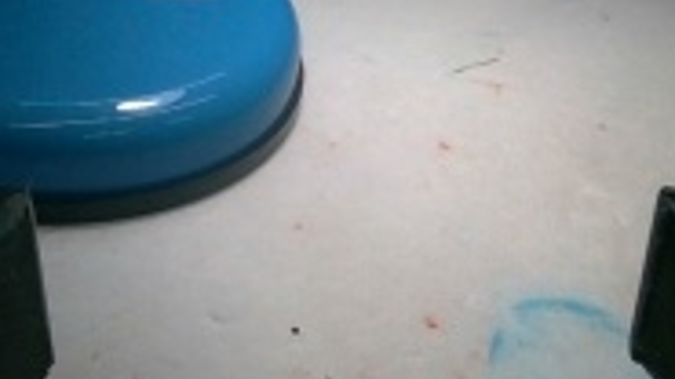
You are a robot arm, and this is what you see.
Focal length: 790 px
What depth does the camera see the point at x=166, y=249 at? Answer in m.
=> 0.186m
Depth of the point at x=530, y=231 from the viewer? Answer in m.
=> 0.217m
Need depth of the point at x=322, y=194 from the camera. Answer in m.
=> 0.212m
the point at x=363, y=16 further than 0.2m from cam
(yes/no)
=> Yes
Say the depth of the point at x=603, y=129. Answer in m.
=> 0.265m
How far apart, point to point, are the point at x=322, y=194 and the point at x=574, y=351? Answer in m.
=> 0.075m
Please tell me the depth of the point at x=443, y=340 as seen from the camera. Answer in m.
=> 0.180m
